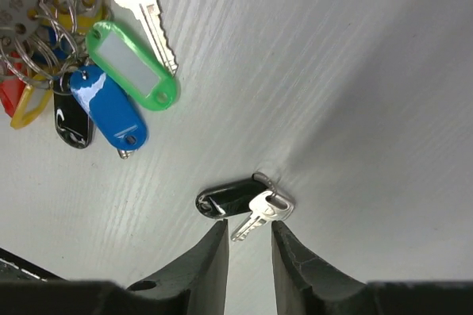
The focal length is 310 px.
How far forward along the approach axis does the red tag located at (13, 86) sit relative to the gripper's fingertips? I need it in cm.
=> 6.4 centimeters.
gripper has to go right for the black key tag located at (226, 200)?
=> no
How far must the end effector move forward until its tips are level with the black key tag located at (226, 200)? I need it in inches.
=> 1.2 inches more.
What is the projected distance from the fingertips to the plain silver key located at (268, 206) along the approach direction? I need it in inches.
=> Around 1.0 inches forward.
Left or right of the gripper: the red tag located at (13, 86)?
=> I'd say left.
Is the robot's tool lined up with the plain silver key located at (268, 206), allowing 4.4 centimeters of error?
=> yes
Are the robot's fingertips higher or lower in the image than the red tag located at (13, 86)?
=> In the image, the robot's fingertips appear lower than the red tag located at (13, 86).
